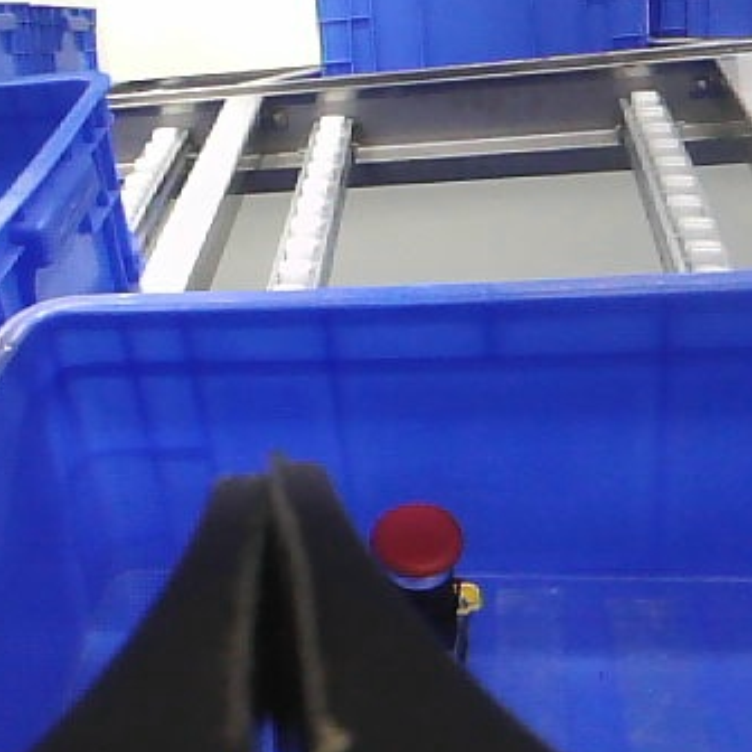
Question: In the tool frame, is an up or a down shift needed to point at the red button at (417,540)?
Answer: down

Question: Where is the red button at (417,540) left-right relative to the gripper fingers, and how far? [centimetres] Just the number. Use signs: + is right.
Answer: +6.6

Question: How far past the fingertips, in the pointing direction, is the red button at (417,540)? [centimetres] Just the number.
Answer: 29.5

